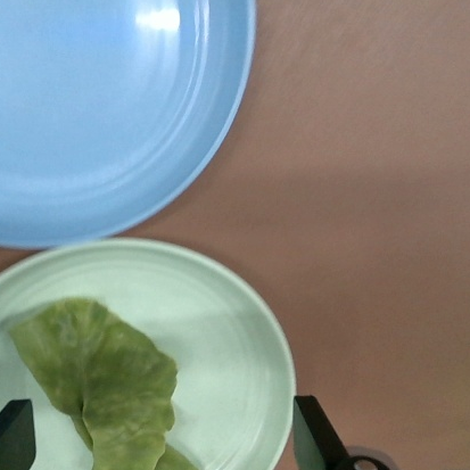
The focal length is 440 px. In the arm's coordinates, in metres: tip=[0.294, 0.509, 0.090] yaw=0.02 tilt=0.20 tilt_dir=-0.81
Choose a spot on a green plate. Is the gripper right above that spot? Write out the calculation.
Green plate: at (204, 315)
Going straight down, the gripper lands at: (152, 309)
Error right in the picture ≈ 0.029 m
Error up in the picture ≈ -0.006 m
Picture right, in the arm's axes = (cos(yaw), sin(yaw)) = (cos(0.02), sin(0.02)) = (1.000, 0.020)
Picture up, in the arm's axes = (-sin(yaw), cos(yaw)) = (-0.020, 1.000)
Move = error right × picture right + error up × picture up = 0.029 × (1.000, 0.020) + (-0.006) × (-0.020, 1.000) = (0.029, -0.005) m
Goal = tip + move = (0.294, 0.509) + (0.029, -0.005) = (0.323, 0.504) m
Distance to move = √(0.029² + (-0.005)²) = 0.029 m
Lined up (within 0.02 m)? 0.029 ≥ 0.02, so no
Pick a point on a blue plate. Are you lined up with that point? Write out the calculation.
Blue plate: at (22, 107)
Going straight down, the gripper lands at: (152, 309)
Error right in the picture ≈ -0.060 m
Error up in the picture ≈ 0.109 m
Picture right, in the arm's axes = (cos(yaw), sin(yaw)) = (cos(0.02), sin(0.02)) = (1.000, 0.020)
Picture up, in the arm's axes = (-sin(yaw), cos(yaw)) = (-0.020, 1.000)
Move = error right × picture right + error up × picture up = -0.060 × (1.000, 0.020) + 0.109 × (-0.020, 1.000) = (-0.062, 0.108) m
Goal = tip + move = (0.294, 0.509) + (-0.062, 0.108) = (0.232, 0.617) m
Distance to move = √((-0.062)² + 0.108²) = 0.125 m
Lined up (within 0.02 m)? 0.125 ≥ 0.02, so no
